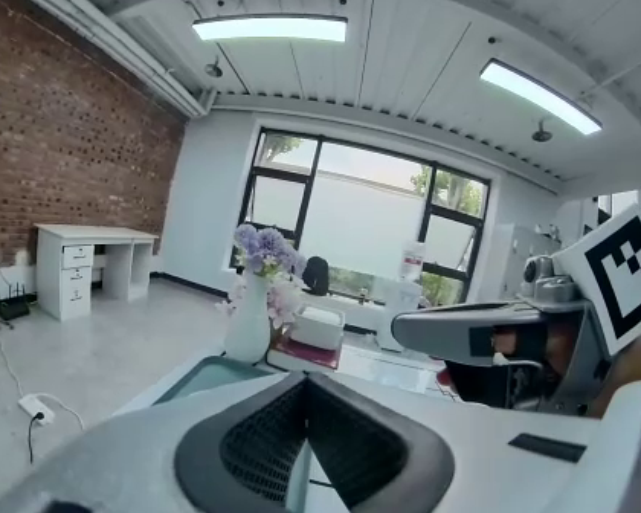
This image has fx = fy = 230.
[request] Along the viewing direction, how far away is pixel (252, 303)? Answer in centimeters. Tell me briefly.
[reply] Pixel (252, 303) sits 46.5 centimeters from the camera.
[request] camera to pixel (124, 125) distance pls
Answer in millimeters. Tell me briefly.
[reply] The camera sees pixel (124, 125) at a depth of 1906 millimeters.
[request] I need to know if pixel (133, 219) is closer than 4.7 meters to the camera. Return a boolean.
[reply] true
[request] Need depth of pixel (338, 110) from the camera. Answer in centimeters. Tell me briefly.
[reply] The estimated depth of pixel (338, 110) from the camera is 275.8 centimeters.
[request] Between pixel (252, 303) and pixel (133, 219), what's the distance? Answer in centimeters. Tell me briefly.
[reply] Measured point to point, pixel (252, 303) and pixel (133, 219) are 303.2 centimeters apart.
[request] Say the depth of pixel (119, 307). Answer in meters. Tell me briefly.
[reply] The camera is separated from pixel (119, 307) by 1.844 meters.
